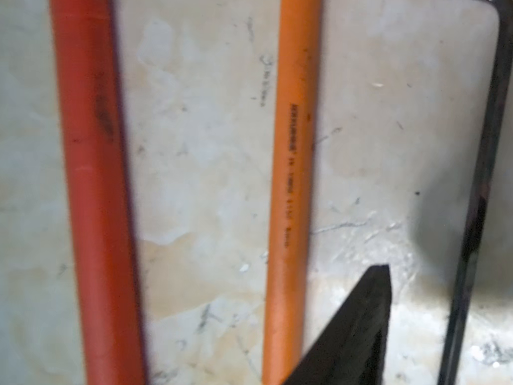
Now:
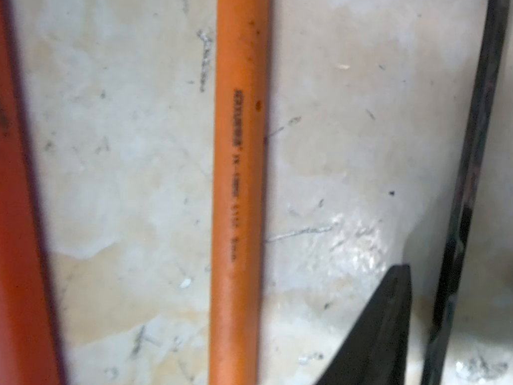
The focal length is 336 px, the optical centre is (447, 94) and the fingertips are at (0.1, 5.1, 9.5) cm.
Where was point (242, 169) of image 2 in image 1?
[295, 170]
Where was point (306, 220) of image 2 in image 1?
[345, 216]
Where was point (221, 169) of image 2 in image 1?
[279, 169]
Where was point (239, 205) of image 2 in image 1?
[292, 200]
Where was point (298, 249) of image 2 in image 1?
[338, 241]
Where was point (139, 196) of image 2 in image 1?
[209, 193]
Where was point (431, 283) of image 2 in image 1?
[450, 272]
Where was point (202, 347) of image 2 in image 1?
[256, 323]
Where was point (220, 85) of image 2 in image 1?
[280, 101]
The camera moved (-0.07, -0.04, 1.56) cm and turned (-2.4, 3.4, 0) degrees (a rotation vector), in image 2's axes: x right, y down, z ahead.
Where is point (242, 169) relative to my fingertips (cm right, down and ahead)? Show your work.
In image 1: (295, 170)
Lens distortion: small
Without the rotation = (295, 170) rotated by (2.4, -3.4, 0) degrees = (272, 157)
Parallax in x = 272 - 242 = 30 px
Pixels from centre = 272 - 447 = -175 px
Depth = (focal length * move right - pixels from centre * move ahead) / parallax = (336 * (-0.07) - (-175) * 1.56) / 30 = (-23.52 - (-273)) / 30 = 249.48 / 30 = 8.3 cm
Right of the camera ~ -5.1 cm
Down from the camera ~ 1.7 cm
Offset = (right, down, depth) - fingertips = (-5.1, 1.7, 8.3) - (0.1, 5.1, 9.5) = (-5.2, -3.4, -1.2) cm
Would the fingertips close on that exact spot? no
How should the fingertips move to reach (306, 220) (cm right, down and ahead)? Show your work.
In image 1: (345, 216)
Lens distortion: small, but non-square pixels can throw off triangulation
Depth ~ 9.3 cm
Right of the camera ~ -3.9 cm
Down from the camera ~ 3.3 cm
Offset = (right, down, depth) - fingertips = (-3.9, 3.3, 9.3) - (0.1, 5.1, 9.5) = (-4.0, -1.8, -0.2) cm
Would the fingertips close on that exact spot? maybe
